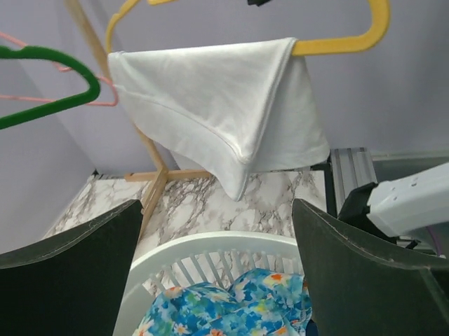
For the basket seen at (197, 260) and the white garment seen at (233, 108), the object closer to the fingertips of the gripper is the white garment.
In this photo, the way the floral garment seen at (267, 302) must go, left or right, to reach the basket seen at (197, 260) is left.
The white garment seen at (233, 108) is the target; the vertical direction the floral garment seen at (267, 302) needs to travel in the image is up.
